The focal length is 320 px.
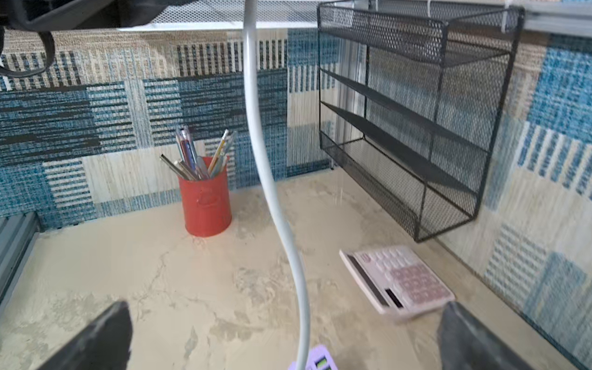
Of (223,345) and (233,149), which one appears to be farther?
(233,149)

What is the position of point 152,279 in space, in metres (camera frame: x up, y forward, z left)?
(-0.142, 0.534, 0.237)

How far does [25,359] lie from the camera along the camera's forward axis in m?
0.425

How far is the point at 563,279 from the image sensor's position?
450 mm

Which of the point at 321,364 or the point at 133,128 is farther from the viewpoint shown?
the point at 133,128

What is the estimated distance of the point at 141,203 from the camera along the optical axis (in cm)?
75.5

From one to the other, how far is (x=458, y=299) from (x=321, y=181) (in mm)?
376

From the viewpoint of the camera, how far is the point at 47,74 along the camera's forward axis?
1.835 ft

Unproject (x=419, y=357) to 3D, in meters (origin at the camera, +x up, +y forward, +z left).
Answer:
(-0.204, 0.442, -0.158)

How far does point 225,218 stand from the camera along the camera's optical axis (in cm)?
62.7

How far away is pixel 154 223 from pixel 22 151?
0.953 feet

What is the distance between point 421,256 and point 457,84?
11.20 inches

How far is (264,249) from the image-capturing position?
1.950ft

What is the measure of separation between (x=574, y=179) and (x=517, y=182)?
0.072m

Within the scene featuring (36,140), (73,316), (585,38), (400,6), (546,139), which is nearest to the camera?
(585,38)

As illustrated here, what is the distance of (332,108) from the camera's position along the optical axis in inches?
25.66

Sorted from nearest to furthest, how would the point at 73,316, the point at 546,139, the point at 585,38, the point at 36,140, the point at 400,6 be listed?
1. the point at 585,38
2. the point at 546,139
3. the point at 73,316
4. the point at 400,6
5. the point at 36,140

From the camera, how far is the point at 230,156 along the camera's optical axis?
2.576 ft

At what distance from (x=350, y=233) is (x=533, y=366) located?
30.4cm

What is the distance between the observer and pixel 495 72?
0.445m

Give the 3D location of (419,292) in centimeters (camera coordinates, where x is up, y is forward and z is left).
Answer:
(-14.5, 49.7, -18.2)

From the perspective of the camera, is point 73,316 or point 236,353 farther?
point 73,316

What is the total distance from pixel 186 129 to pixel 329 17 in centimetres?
33.8
